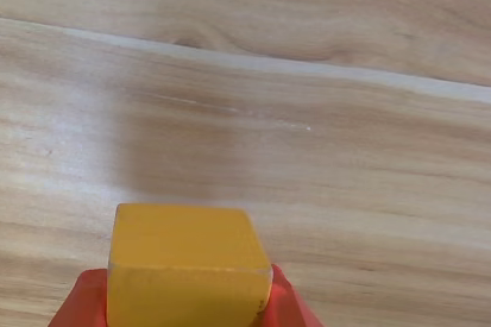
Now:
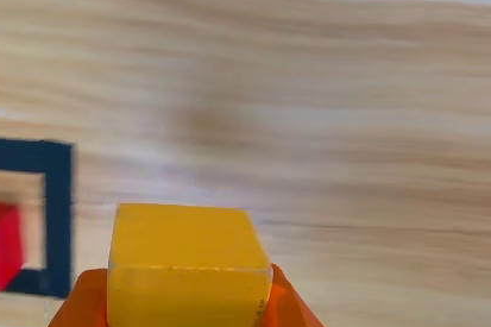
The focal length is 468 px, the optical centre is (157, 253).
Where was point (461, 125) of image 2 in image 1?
[385, 228]
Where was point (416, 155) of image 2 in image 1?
[332, 258]
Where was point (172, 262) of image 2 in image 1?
moved
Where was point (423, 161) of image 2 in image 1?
[339, 264]
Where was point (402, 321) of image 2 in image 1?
out of view
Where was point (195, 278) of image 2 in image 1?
moved
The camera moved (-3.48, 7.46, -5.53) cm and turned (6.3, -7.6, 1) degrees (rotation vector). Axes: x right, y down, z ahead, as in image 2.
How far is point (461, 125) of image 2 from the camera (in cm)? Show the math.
Same point in image 1: (385, 228)
Lens distortion: small
Corrected for the turn = (385, 228) rotated by (-6.3, 7.6, -1) degrees = (468, 275)
Disparity in y = 275 - 125 = 150 px
Pixels from centre = 275 - 253 = 22 px
Depth = (focal length * move down - pixels from centre * move ahead) / disparity = (468 * 7.46 - 22 * (-5.53)) / 150 = (3491.28 - (-121.66)) / 150 = 3612.94 / 150 = 24.1 cm
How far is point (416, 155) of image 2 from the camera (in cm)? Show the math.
Same point in image 1: (332, 258)
Lens distortion: small
Corrected for the turn = (332, 258) rotated by (-6.3, 7.6, -1) degrees = (409, 308)
Disparity in y = 308 - 155 = 153 px
Pixels from centre = 308 - 253 = 55 px
Depth = (focal length * move down - pixels from centre * move ahead) / disparity = (468 * 7.46 - 55 * (-5.53)) / 153 = (3491.28 - (-304.15)) / 153 = 3795.43 / 153 = 24.8 cm
